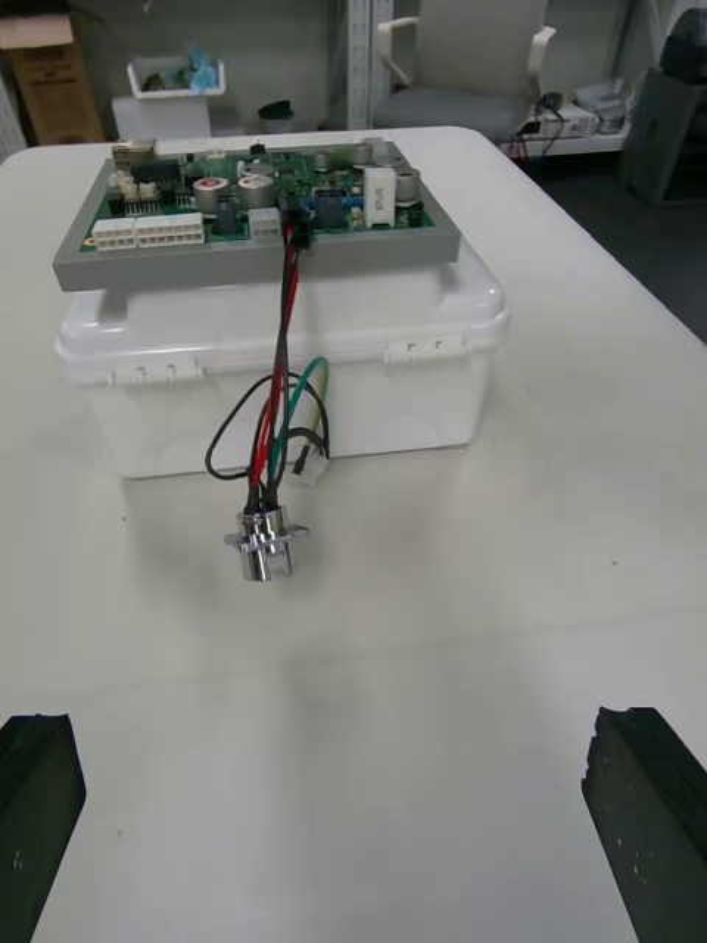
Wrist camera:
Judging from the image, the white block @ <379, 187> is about 2.6 centimetres long.
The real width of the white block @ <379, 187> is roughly 1.4 centimetres.
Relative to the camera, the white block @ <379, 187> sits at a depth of 27.3 centimetres.
